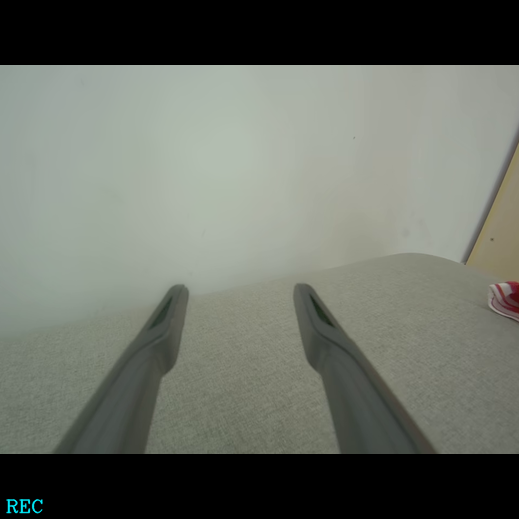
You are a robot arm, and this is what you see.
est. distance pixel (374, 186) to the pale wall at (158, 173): 60.2 cm
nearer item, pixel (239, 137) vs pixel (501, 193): pixel (239, 137)
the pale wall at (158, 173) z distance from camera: 47.3 cm
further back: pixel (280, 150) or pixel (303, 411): pixel (280, 150)
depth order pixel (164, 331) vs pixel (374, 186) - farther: pixel (374, 186)
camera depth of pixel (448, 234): 111.2 cm
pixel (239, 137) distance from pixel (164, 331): 52.4 cm
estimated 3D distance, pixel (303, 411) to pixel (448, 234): 120.0 cm
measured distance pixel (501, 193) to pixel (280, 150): 102.1 cm
